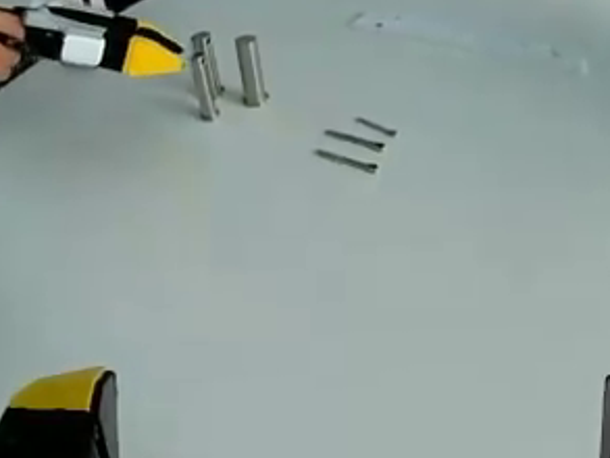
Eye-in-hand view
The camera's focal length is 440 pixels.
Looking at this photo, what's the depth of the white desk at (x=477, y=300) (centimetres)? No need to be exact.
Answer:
Maybe 24 centimetres.
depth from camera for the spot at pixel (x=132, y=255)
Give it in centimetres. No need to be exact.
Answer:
Roughly 29 centimetres from the viewpoint.
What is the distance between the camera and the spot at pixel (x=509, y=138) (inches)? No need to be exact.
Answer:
About 13 inches.
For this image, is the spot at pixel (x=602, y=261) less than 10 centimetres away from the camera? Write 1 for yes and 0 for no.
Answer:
0
